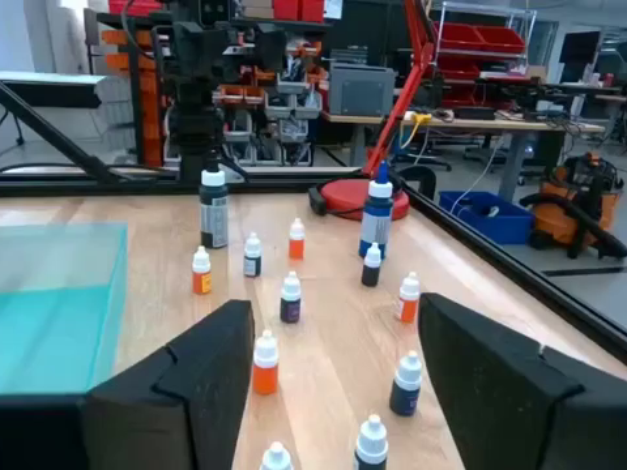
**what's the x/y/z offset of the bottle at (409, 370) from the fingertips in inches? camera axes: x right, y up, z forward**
(2.6, -2.9, 7.1)

